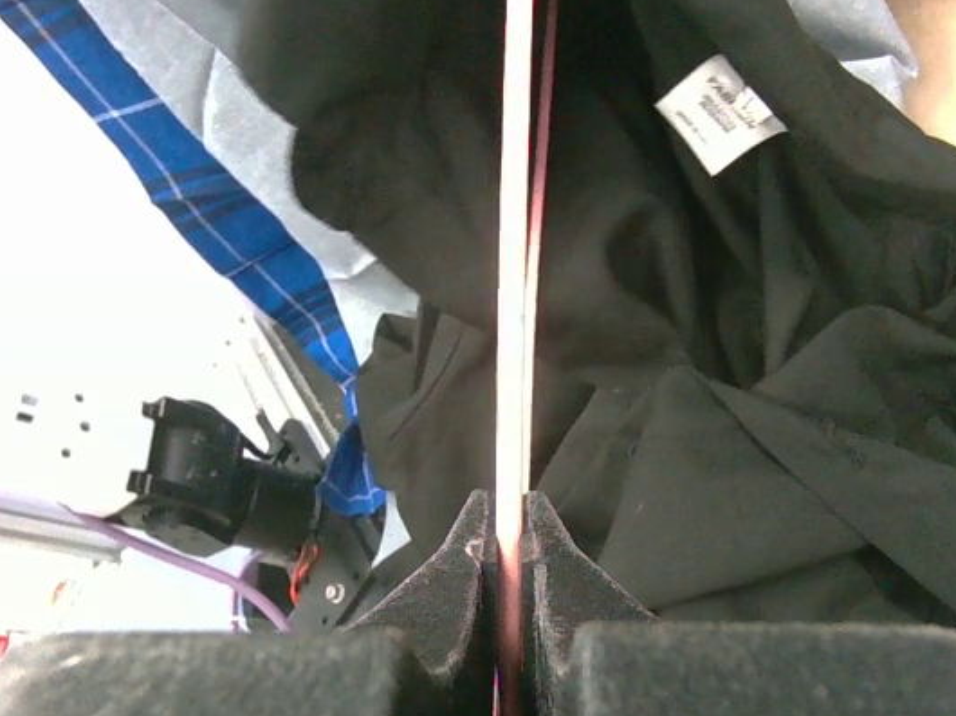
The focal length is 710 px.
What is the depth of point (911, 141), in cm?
20.8
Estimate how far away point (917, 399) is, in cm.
21.9
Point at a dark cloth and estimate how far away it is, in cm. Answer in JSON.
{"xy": [810, 374], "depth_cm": 22.4}
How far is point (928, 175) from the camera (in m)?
0.21
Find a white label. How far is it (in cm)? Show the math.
Position in the image: (713, 110)
Opposite edges: (687, 76), (747, 150)
Size in the image = sqrt((747 - 687)**2 + (150 - 76)**2) = 95 px
Physical size ~ 3.0 cm
Depth = focal length * physical size / size in the image = 710 * 3.0 / 95 = 22.4 cm
